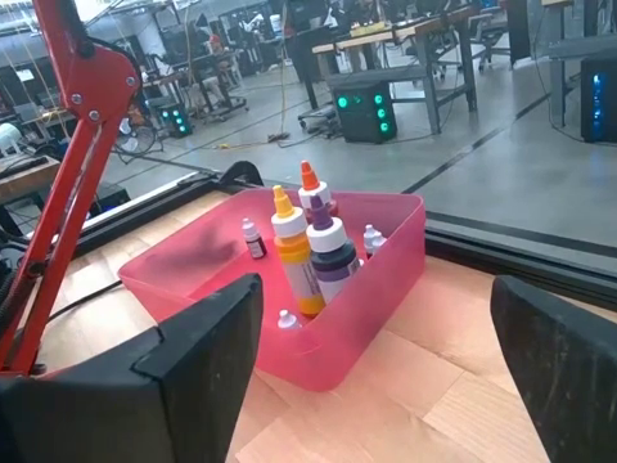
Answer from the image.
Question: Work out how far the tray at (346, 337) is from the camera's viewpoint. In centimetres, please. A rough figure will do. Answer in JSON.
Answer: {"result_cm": 31}

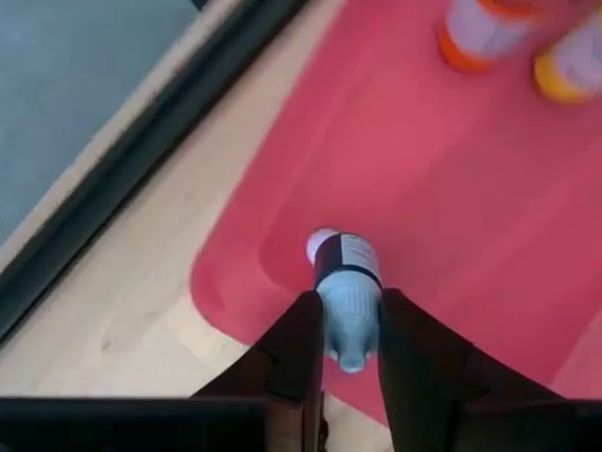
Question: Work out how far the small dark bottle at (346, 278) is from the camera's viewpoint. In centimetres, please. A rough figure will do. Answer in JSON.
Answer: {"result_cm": 10}

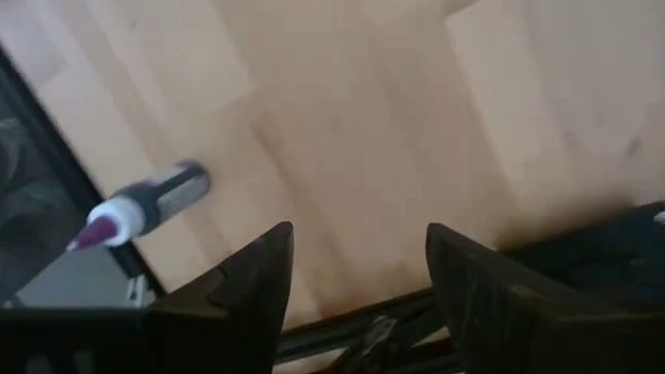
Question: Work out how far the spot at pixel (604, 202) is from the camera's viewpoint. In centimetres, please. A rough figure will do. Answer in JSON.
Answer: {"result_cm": 24}

